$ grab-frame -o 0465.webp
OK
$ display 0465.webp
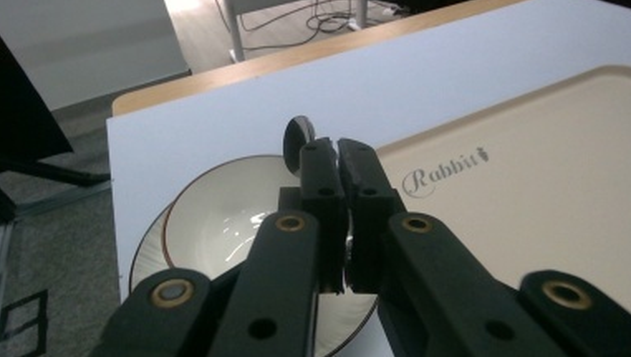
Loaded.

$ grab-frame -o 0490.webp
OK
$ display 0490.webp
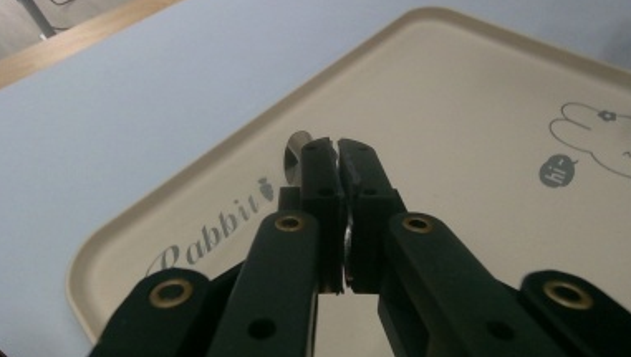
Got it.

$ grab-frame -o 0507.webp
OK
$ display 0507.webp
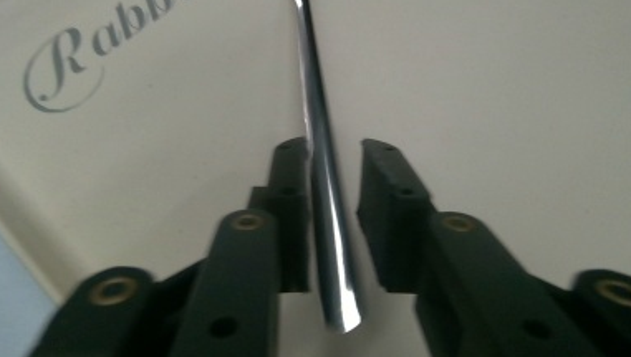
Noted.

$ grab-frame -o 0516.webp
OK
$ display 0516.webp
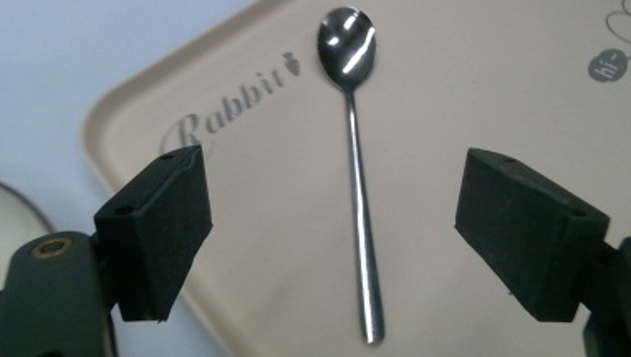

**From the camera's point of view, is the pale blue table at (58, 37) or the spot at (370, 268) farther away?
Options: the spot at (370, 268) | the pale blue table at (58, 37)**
the pale blue table at (58, 37)

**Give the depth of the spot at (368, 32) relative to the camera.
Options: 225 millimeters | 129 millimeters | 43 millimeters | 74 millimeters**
225 millimeters

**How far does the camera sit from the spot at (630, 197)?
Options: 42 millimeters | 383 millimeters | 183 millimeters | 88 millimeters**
183 millimeters

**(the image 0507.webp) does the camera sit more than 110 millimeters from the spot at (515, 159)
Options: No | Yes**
Yes

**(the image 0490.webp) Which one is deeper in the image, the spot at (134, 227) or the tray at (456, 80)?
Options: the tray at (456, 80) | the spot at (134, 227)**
the tray at (456, 80)

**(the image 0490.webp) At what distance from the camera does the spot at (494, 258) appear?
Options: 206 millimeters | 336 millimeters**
206 millimeters

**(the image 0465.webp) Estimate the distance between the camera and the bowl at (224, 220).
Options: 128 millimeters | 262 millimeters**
262 millimeters

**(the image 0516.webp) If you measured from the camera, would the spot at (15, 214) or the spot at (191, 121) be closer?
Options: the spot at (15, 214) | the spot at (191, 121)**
the spot at (15, 214)

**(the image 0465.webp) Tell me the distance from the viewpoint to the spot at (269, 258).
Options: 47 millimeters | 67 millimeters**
67 millimeters

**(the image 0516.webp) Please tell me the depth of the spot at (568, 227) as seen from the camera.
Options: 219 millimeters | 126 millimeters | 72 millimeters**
72 millimeters

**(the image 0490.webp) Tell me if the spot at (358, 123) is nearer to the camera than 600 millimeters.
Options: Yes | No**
Yes

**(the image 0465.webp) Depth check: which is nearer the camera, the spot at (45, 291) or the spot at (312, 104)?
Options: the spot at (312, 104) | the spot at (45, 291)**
the spot at (312, 104)

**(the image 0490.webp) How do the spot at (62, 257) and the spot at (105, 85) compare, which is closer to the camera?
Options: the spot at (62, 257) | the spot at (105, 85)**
the spot at (62, 257)

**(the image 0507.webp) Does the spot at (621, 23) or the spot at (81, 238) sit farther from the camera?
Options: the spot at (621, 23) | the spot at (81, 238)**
the spot at (621, 23)

